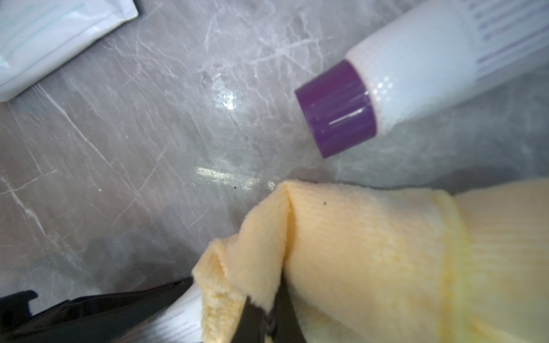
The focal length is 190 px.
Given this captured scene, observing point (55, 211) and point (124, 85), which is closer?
point (124, 85)

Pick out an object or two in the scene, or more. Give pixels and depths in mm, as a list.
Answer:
- purple cap (338, 106): 58 mm
- tube (181, 321): 108 mm

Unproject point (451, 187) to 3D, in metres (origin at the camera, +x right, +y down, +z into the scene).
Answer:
(0.074, 0.007, 0.077)

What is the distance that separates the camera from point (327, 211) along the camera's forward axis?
3.00 inches

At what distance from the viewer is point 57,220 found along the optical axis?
0.517ft

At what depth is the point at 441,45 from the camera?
0.05 meters

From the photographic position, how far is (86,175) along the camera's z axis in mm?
140

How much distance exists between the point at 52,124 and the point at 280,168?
17.5 centimetres

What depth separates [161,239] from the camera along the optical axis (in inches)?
5.02

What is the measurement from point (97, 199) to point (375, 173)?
181 millimetres

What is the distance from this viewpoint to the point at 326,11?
81mm

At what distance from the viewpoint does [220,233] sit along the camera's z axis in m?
0.11

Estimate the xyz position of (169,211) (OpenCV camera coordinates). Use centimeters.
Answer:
(-6.3, 2.6, 12.2)

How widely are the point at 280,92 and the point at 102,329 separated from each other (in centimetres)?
13.6

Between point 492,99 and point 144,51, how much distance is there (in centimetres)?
16.3

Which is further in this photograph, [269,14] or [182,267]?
[182,267]

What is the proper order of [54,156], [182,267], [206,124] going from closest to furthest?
1. [206,124]
2. [182,267]
3. [54,156]

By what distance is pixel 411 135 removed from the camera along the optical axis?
7.9 cm
